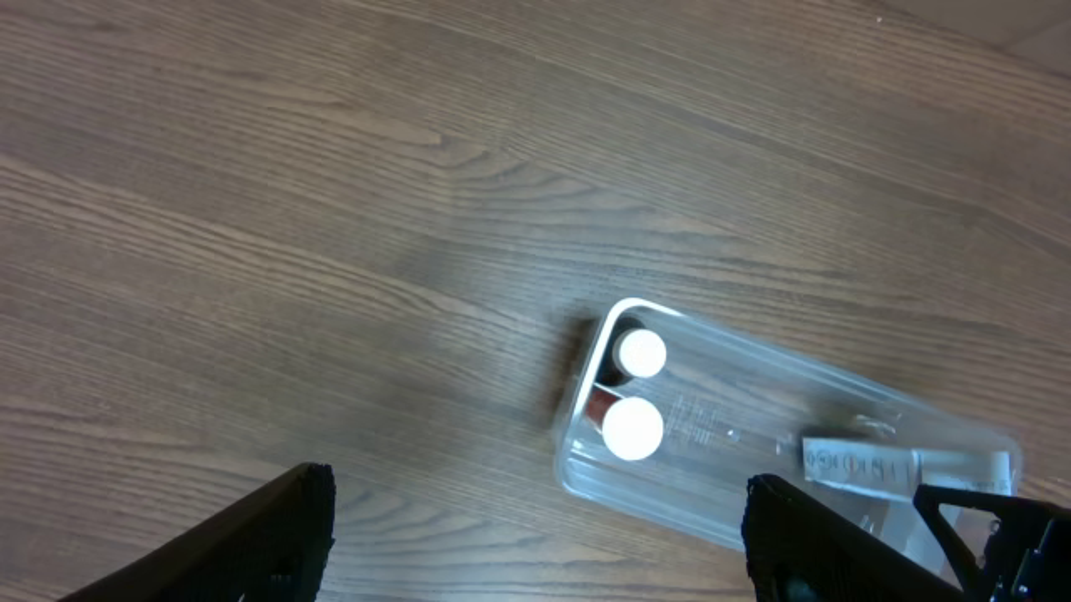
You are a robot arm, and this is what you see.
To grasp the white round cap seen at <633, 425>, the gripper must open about 3.5 centimeters.
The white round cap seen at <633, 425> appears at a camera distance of 30.0 centimeters.
